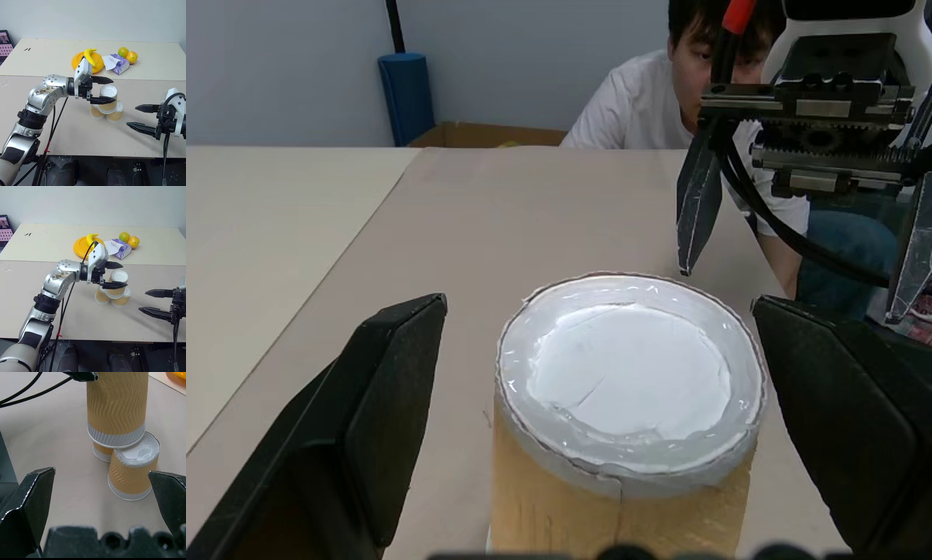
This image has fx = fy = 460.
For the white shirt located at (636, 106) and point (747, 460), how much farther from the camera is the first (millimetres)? 784
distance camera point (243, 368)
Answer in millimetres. 304
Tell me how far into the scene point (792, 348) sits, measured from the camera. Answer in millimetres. 86
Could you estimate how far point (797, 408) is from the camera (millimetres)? 83
